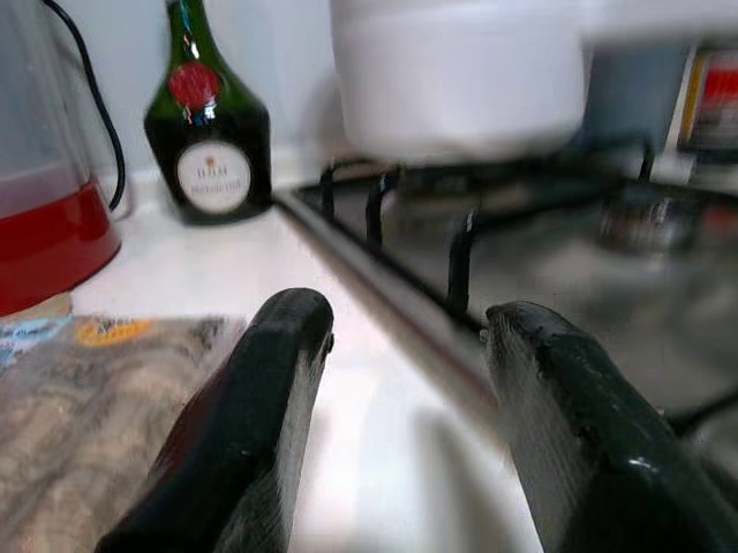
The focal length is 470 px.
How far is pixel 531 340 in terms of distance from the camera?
0.078 metres

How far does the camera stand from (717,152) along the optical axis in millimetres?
424

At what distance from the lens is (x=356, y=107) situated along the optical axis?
32.9cm

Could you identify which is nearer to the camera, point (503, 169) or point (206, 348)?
point (206, 348)

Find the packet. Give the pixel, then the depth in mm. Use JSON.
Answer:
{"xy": [104, 369], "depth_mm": 155}

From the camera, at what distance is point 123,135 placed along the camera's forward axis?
442mm

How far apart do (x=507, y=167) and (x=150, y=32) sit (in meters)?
0.346

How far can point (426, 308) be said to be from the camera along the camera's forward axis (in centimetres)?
18.5

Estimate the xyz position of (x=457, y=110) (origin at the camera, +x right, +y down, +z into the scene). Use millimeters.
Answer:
(57, -102, 294)

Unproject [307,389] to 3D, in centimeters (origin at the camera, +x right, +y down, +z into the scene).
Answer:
(-1.0, 2.1, 8.0)

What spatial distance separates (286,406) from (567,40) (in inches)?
12.42

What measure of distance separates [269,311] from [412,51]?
0.816 ft

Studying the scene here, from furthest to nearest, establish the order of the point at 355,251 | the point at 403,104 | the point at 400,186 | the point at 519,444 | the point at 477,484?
the point at 400,186
the point at 403,104
the point at 355,251
the point at 477,484
the point at 519,444

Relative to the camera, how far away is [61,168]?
30.6 cm

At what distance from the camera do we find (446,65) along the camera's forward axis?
0.931 ft

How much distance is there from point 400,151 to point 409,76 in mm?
52

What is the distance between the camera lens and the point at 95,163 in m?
0.439

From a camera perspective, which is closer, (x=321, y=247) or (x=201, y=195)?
(x=321, y=247)
